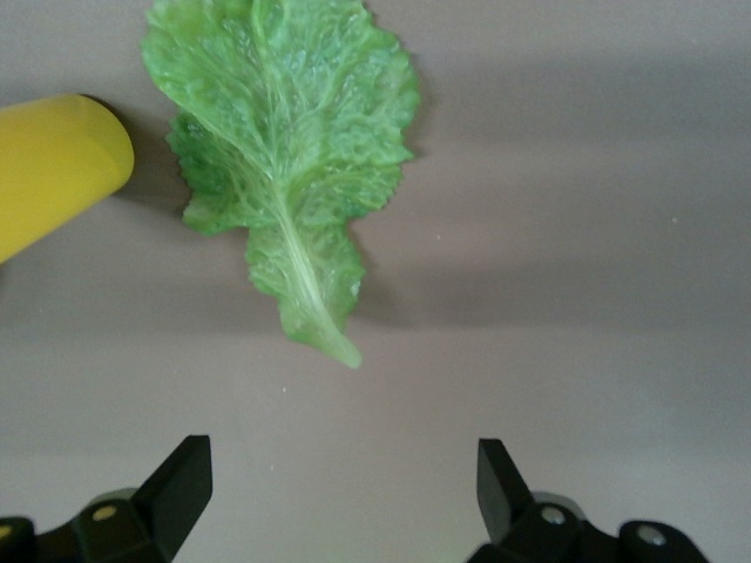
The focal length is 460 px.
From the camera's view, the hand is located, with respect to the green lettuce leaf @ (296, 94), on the right.
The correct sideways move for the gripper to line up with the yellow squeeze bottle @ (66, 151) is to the left.
